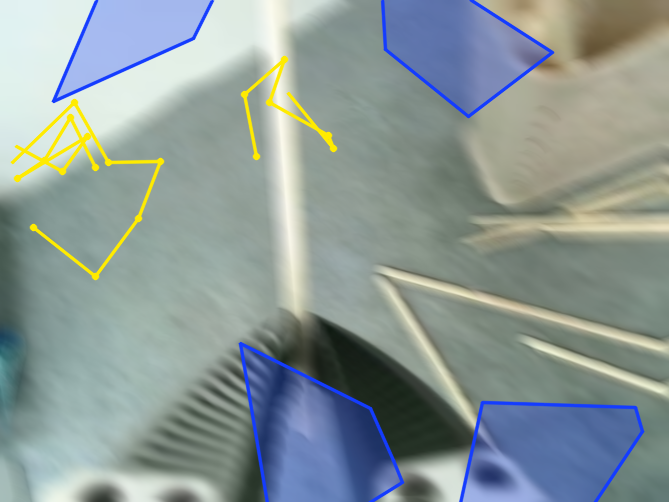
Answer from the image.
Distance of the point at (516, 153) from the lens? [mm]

238 mm

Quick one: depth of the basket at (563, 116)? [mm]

198 mm

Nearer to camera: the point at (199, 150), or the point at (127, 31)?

The point at (127, 31)

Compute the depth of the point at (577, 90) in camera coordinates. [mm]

177 mm

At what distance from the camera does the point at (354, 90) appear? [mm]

364 mm

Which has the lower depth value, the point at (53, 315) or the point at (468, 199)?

The point at (468, 199)

